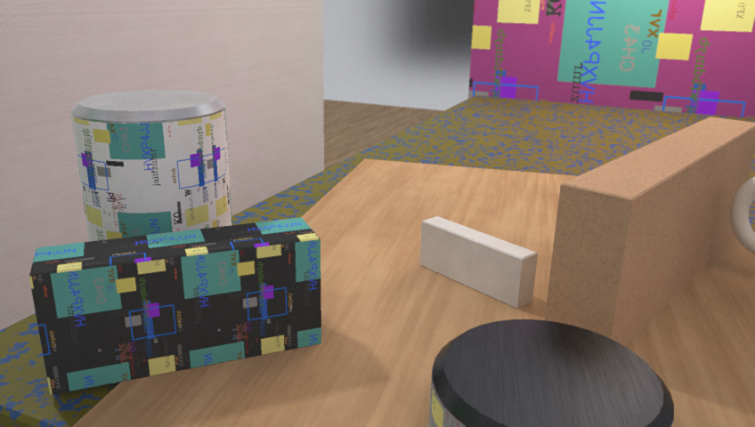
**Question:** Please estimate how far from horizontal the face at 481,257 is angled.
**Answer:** 90 deg

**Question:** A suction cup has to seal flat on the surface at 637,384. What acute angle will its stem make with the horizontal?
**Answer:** 90 deg

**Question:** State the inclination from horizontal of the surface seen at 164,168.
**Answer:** 90 deg

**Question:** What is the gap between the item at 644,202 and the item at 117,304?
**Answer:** 11.0 centimetres

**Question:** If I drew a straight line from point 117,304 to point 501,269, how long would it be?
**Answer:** 19.8 centimetres

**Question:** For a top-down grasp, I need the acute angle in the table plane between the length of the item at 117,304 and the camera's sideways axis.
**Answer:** 22 deg

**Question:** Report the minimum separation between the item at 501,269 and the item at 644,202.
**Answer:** 2.4 centimetres

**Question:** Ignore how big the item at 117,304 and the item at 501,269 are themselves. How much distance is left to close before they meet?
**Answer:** 9.5 centimetres

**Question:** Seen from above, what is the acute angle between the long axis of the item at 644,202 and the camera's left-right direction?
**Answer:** 49 deg

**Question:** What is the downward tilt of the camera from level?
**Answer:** 19 deg

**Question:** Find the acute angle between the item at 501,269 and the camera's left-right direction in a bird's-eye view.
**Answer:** 49 deg

